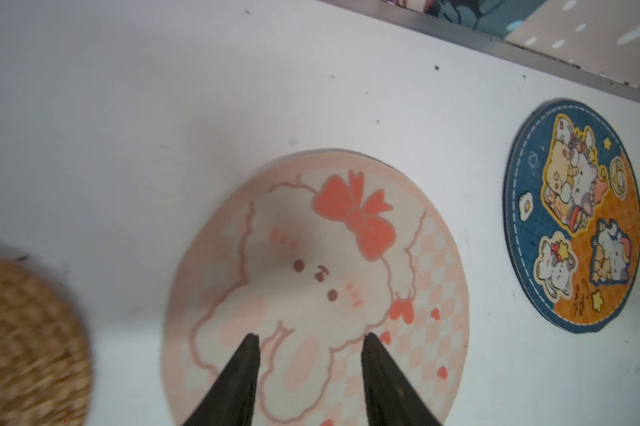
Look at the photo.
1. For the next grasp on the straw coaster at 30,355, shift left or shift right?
Left!
